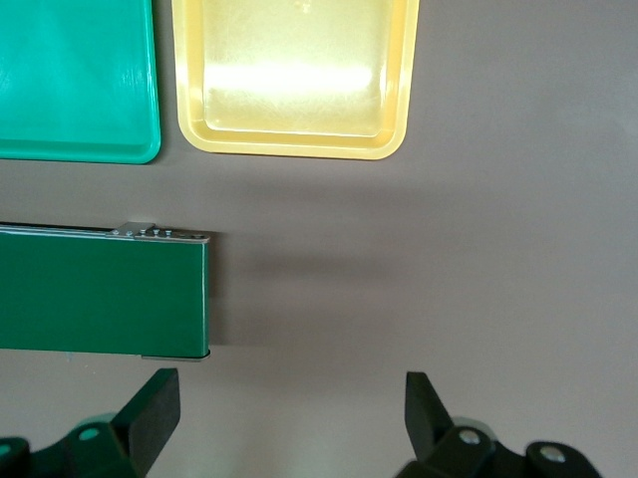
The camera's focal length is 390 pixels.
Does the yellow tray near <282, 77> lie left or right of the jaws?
Pretty sure it's left.
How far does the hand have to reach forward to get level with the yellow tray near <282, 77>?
Close to 32.2 centimeters.
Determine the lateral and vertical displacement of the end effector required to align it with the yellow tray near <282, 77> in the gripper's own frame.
Go 3.2 centimeters to the left and 21.9 centimeters up.
